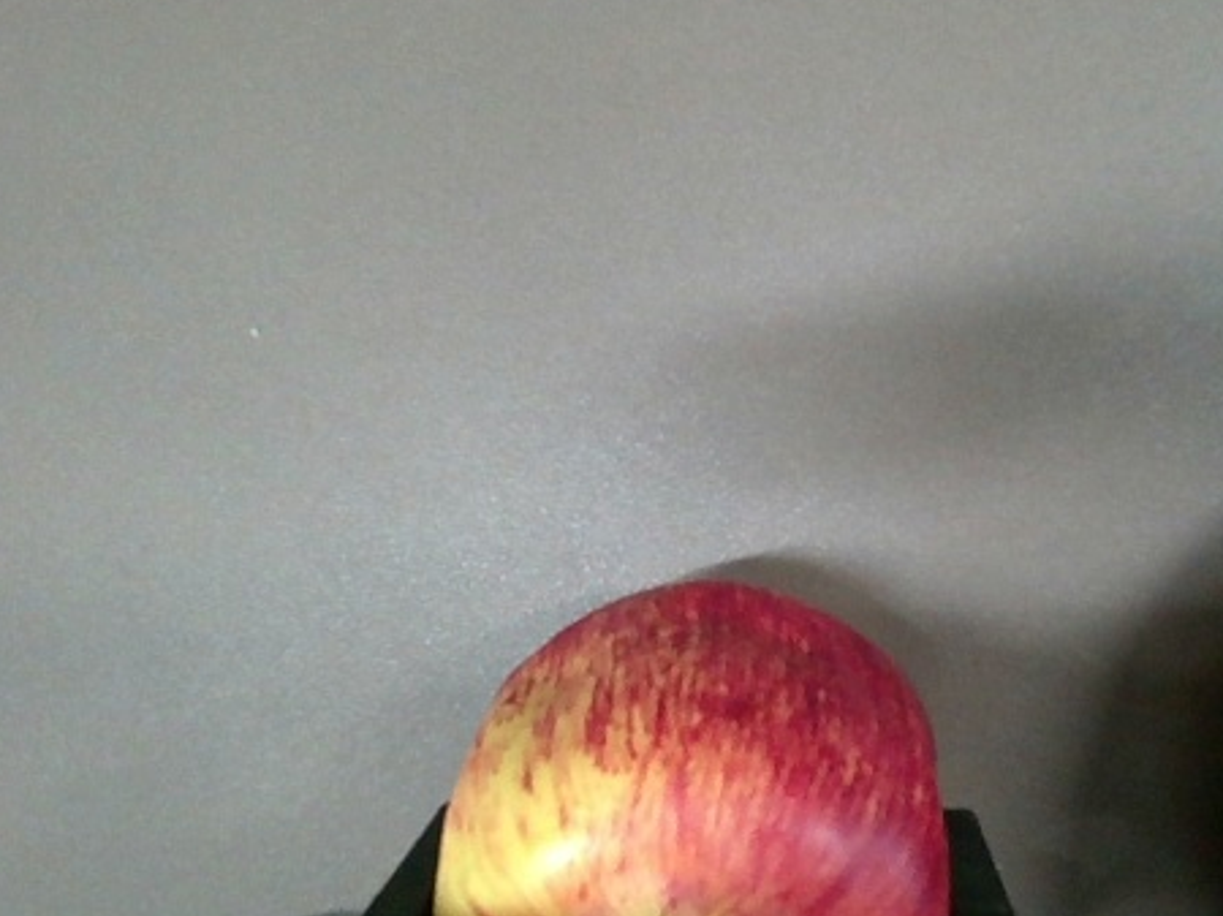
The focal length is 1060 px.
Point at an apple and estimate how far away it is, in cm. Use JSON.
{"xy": [694, 909], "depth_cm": 11.0}
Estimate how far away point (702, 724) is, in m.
0.12
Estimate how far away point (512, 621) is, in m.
0.19
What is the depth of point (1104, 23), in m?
0.17
